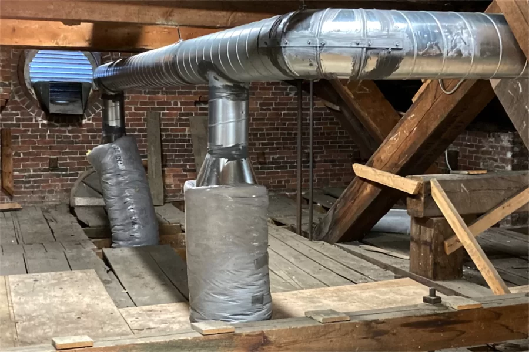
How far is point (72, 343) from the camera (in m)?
2.230
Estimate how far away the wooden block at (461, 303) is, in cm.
276.0
